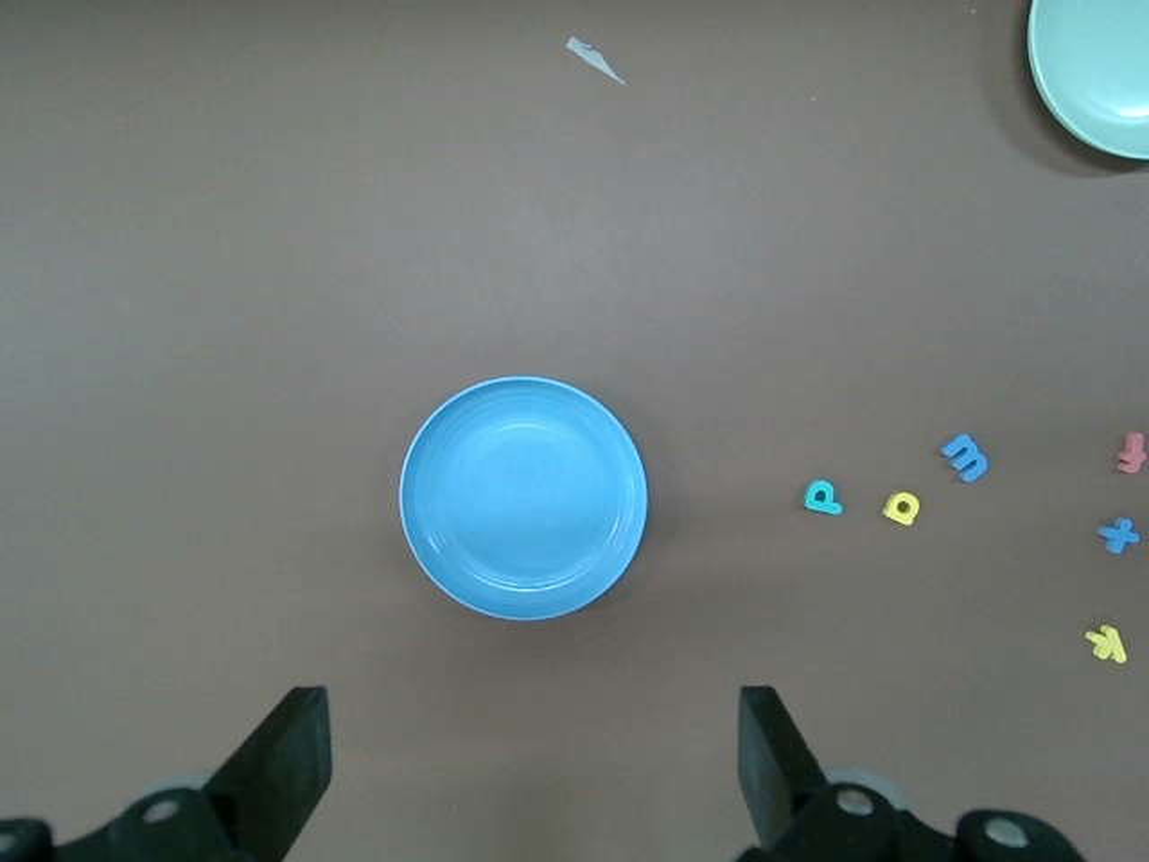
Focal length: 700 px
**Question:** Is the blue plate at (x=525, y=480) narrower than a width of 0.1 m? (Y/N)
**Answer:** N

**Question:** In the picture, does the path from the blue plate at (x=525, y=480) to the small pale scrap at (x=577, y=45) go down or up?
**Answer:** up

